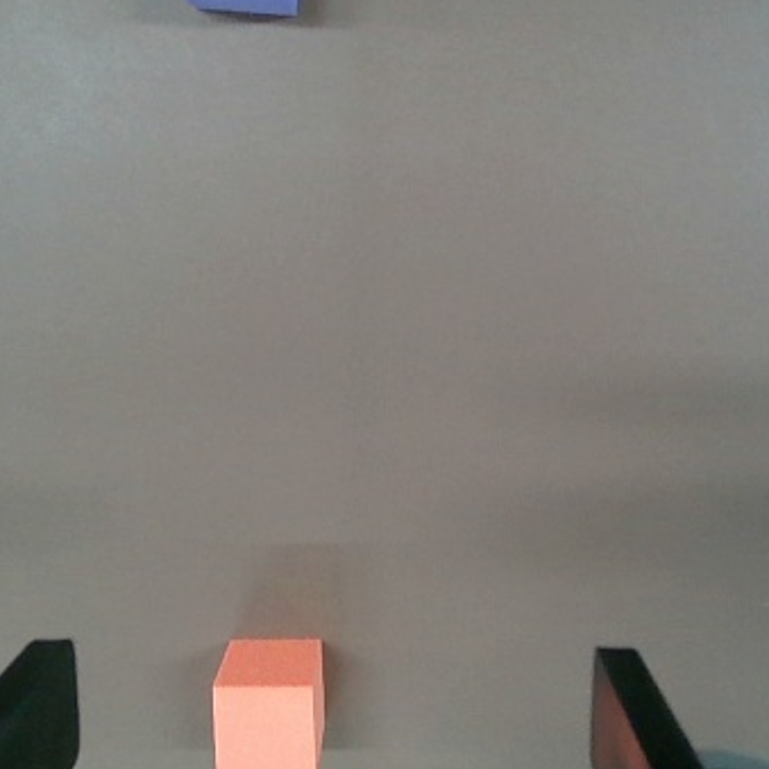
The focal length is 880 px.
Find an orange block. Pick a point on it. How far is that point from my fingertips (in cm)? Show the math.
Where the fingertips would meet: at (342, 663), depth: about 16.4 cm
Orange block: at (271, 679), depth: about 53.2 cm
Forward = object depth - fingertip depth = 53.2 - 16.4 = 36.8 cm
Right of the fingertips: about -6.8 cm
Down from the fingertips: about 14.4 cm
Total distance = sqrt(forward^2 + right^2 + down^2) = sqrt(36.8^2 + (-6.8)^2 + 14.4^2) = 40.1 cm
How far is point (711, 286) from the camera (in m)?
0.539
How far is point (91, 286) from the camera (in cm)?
53.4
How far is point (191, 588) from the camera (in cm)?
56.9
